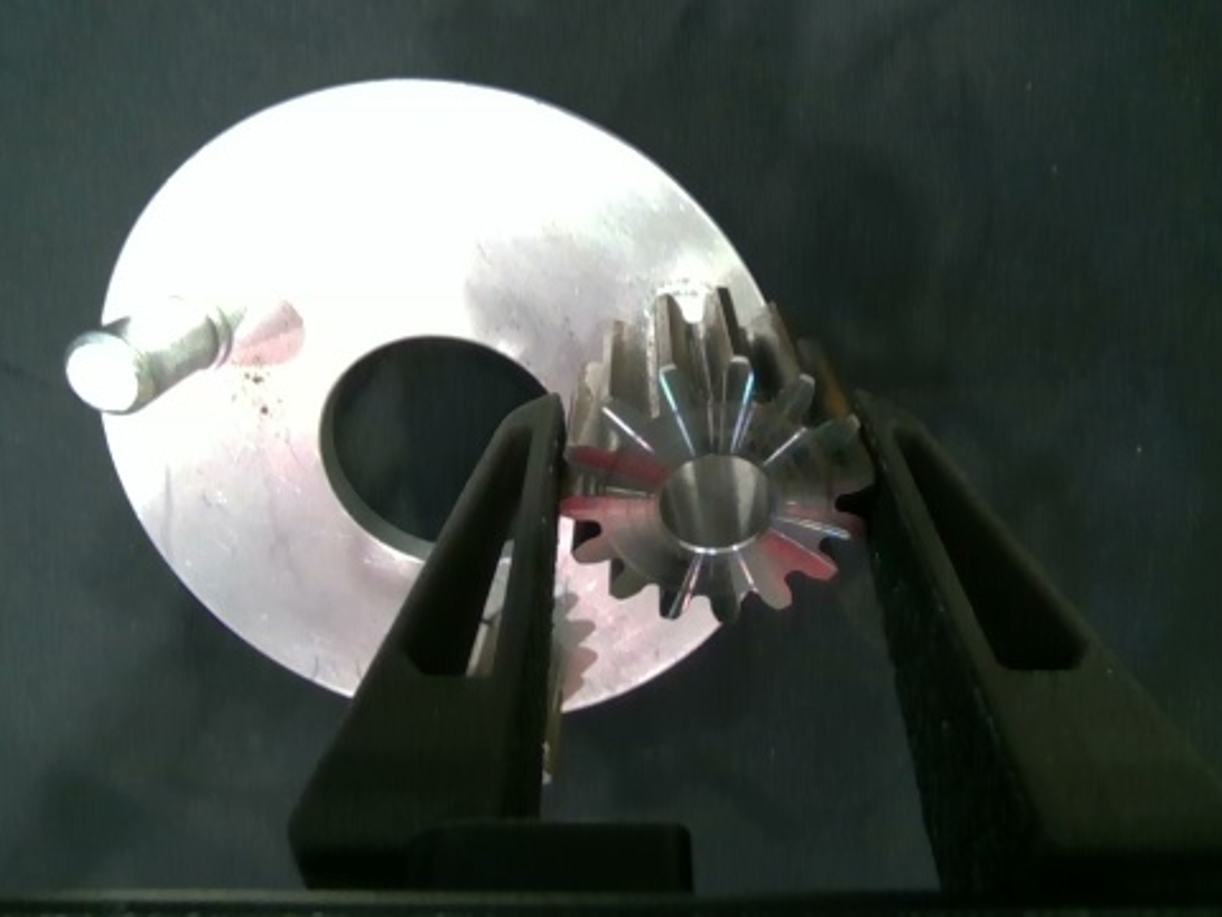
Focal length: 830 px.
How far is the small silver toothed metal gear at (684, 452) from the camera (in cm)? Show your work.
Actual size: about 3.9 cm
Edge pixels: (571, 440), (869, 472)
Size in pixels = sqrt((869 - 571)^2 + (472 - 440)^2) = 300 px
Distance from the camera = focal length * actual size / size in pixels = 830 * 3.9 / 300 = 10.8 cm
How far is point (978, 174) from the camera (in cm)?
14.4
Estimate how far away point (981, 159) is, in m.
0.14
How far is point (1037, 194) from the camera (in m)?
0.14
